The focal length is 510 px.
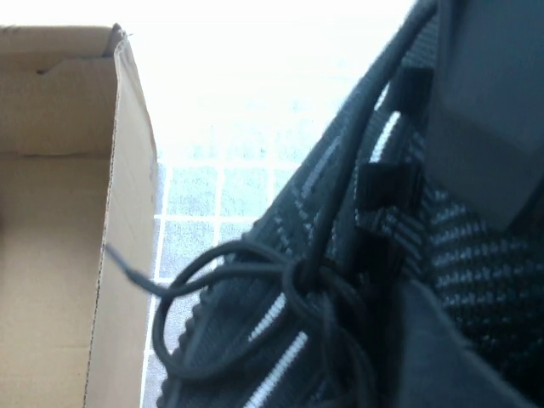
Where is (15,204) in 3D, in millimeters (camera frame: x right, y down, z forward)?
(-177, -8, 363)

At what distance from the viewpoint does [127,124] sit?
28.6cm

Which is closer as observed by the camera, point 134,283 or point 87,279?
point 134,283

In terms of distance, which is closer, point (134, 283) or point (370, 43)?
point (134, 283)

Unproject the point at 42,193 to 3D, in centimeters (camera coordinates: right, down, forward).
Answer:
(-16.0, -1.6, 36.7)

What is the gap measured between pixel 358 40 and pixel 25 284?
33.0 centimetres

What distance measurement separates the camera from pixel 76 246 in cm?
35.1

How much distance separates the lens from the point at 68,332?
0.33 metres

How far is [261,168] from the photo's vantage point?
39.4cm

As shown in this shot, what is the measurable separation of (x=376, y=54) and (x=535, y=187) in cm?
40.1

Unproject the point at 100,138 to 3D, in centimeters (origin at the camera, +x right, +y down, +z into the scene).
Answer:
(-11.9, -5.4, 36.6)

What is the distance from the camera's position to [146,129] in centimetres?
34.3

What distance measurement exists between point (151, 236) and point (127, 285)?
0.290 ft

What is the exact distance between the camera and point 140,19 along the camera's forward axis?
1.498 feet

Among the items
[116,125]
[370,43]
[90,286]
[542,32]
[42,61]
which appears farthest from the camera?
[370,43]

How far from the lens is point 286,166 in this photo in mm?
396

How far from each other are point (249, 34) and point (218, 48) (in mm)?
31

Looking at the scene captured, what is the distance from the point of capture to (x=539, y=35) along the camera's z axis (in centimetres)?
7.2

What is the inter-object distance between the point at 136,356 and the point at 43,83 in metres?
0.17

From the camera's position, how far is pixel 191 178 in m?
0.39

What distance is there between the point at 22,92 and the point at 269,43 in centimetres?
21.3

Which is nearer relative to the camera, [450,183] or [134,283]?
[450,183]

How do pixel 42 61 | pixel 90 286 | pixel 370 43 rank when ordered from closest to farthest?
pixel 42 61 → pixel 90 286 → pixel 370 43
